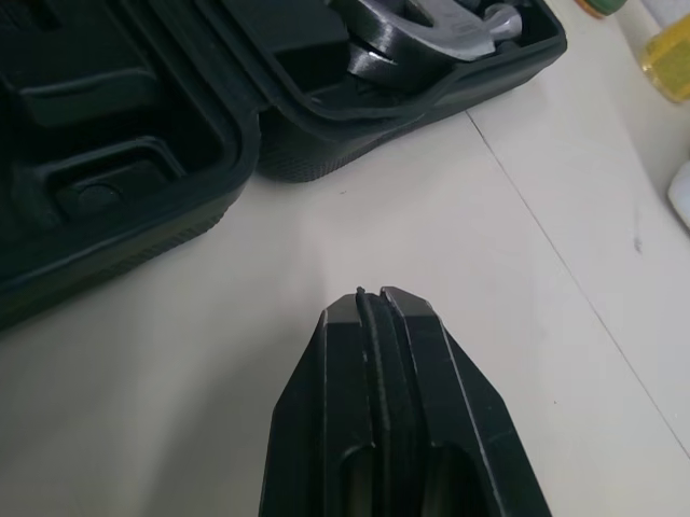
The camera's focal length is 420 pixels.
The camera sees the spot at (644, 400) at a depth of 0.18 metres.
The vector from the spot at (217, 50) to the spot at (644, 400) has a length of 0.21 metres.
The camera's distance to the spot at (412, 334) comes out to 0.07 metres.
